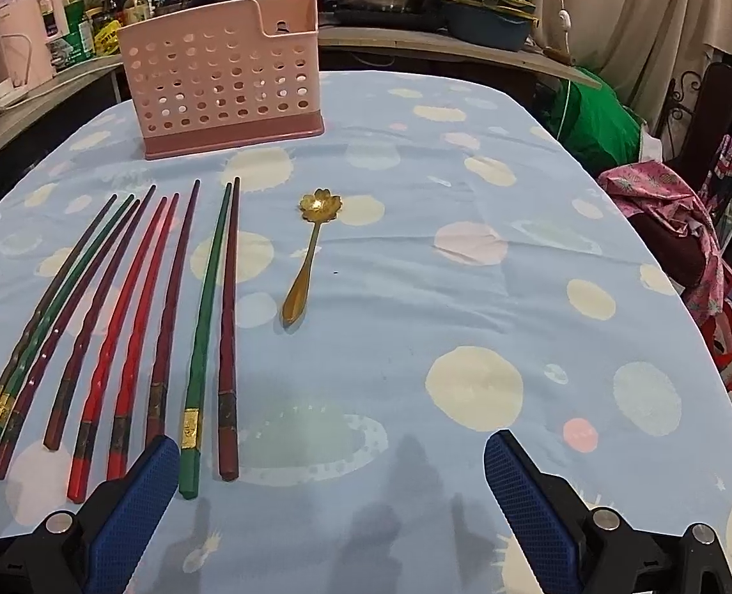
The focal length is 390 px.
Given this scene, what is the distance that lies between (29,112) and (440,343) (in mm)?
640

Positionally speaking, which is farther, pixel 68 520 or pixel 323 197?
pixel 323 197

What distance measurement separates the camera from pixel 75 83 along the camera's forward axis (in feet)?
1.545

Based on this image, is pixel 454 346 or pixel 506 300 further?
pixel 506 300

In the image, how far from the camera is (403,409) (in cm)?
16.9

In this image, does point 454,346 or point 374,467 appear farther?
point 454,346

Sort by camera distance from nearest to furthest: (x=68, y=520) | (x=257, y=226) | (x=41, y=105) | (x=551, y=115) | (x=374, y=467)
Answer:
1. (x=68, y=520)
2. (x=374, y=467)
3. (x=257, y=226)
4. (x=41, y=105)
5. (x=551, y=115)

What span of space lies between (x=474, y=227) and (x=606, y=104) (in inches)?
38.59

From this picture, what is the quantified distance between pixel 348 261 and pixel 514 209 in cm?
14.2

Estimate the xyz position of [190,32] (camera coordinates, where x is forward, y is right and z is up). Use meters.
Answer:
(0.264, -0.144, 0.235)

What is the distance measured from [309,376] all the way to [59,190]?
0.358m

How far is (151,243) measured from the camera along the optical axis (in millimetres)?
248

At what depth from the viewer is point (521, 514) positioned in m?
0.087

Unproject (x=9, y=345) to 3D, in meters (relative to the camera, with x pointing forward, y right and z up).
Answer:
(0.179, -0.231, -0.026)

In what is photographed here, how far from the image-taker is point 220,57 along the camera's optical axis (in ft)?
0.944

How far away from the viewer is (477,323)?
204mm

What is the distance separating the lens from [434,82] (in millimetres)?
547

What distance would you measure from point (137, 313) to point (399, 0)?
39.30 inches

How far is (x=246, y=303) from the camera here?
209mm

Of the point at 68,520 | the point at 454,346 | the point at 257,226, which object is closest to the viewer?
the point at 68,520

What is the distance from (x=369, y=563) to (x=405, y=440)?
0.178 feet

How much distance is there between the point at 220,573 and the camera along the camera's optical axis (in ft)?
0.372

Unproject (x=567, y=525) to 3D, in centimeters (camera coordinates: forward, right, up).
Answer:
(6.7, 4.5, -4.8)
